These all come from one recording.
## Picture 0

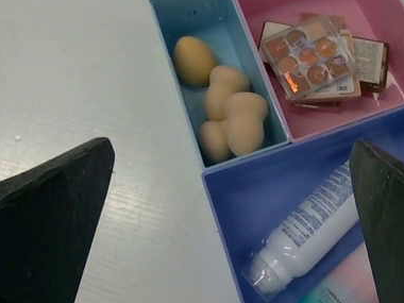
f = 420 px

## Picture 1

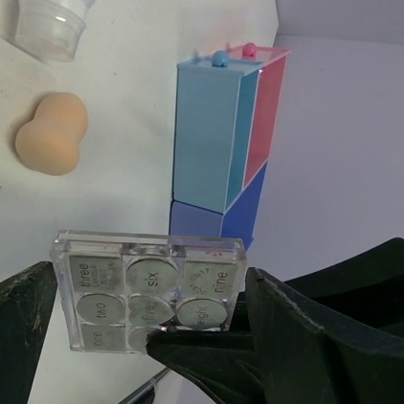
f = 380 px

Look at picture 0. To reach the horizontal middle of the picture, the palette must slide left.
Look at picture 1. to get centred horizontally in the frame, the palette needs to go right.
